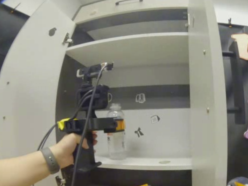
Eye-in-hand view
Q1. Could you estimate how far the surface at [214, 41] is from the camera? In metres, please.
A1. 0.188 metres.

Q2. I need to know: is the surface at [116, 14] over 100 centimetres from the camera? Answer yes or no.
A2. No.

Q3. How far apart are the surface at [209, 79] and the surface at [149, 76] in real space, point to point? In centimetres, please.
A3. 57.8 centimetres.

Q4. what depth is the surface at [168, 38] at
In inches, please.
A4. 19.6 inches.

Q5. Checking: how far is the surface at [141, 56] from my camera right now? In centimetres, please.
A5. 67.3 centimetres.

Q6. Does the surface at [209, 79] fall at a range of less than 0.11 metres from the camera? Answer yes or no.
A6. No.

